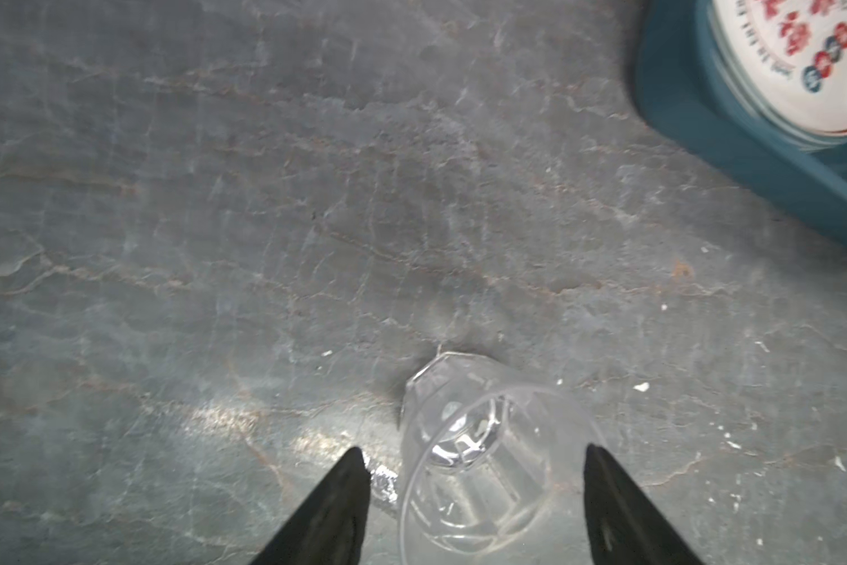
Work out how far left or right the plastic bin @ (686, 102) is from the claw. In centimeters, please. Right by 11.8 cm
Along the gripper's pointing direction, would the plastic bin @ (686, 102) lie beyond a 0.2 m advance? No
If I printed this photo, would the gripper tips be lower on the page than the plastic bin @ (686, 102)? Yes
